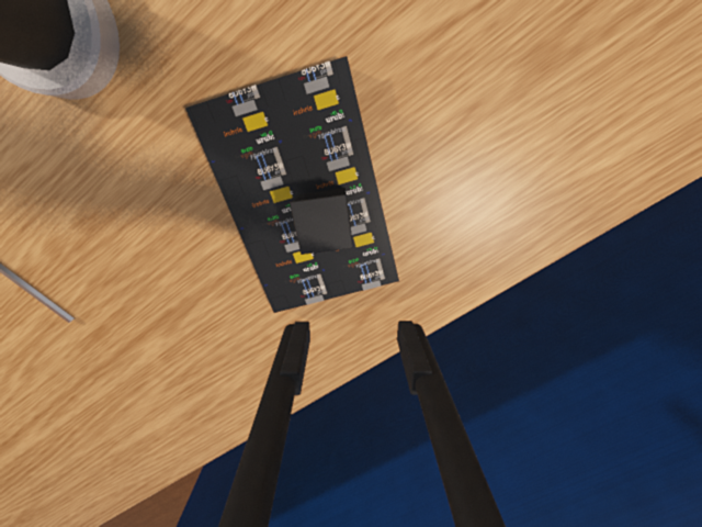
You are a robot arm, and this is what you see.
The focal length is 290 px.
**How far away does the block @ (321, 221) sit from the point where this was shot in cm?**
19.8 cm

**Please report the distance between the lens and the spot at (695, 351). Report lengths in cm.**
42.1 cm

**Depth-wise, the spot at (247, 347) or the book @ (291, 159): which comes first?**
The book @ (291, 159)

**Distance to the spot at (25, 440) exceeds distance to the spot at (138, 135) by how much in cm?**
11.7 cm

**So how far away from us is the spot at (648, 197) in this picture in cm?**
25.1 cm

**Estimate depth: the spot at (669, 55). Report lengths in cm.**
21.2 cm

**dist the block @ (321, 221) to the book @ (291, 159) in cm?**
6.0 cm

